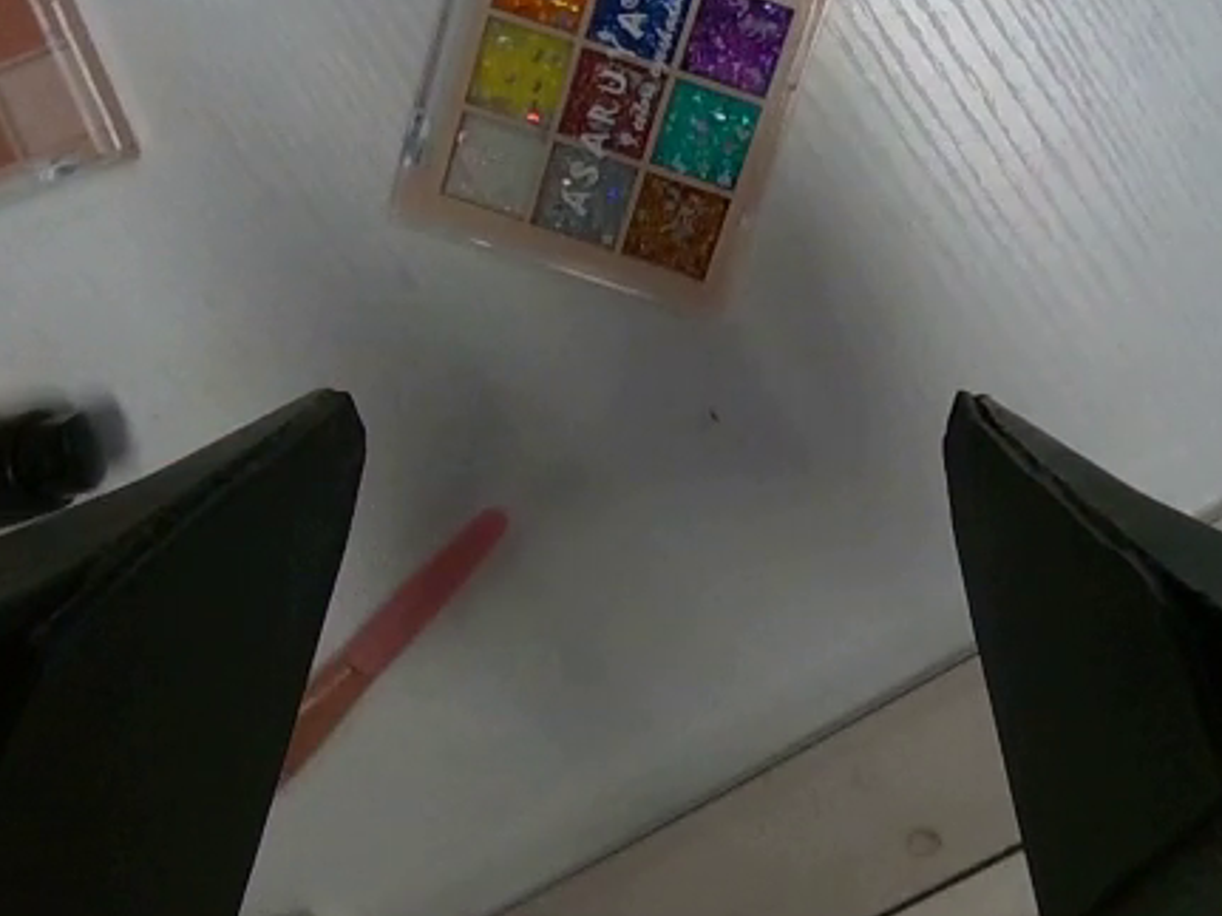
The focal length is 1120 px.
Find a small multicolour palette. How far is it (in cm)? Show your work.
Location: (619, 58)
Edges: (436, 38), (772, 150)
Size in the image = √((772 - 436)² + (150 - 38)²) = 354 px
Real size ≈ 7.1 cm
Distance from the camera = focal length · real size / size in the image = 1120 · 7.1 / 354 = 22.5 cm
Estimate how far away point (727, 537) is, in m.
0.244
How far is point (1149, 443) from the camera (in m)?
0.233
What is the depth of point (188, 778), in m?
0.101
